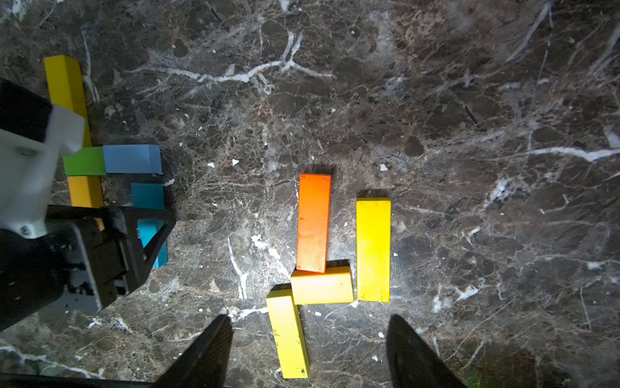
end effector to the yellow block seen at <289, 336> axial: 8.2 centimetres.
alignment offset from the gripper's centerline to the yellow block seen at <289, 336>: Left by 2.0 centimetres, down by 13.6 centimetres.
